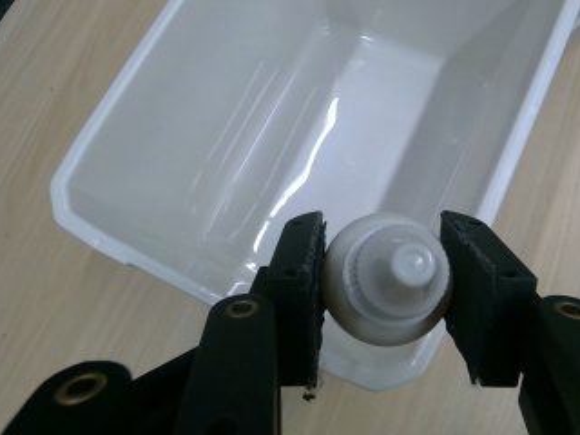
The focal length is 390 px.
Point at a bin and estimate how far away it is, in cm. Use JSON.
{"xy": [309, 136], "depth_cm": 30.8}
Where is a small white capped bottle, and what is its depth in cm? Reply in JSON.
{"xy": [386, 276], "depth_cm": 7.9}
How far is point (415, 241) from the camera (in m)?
0.080
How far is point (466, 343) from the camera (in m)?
0.083
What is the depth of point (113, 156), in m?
0.196
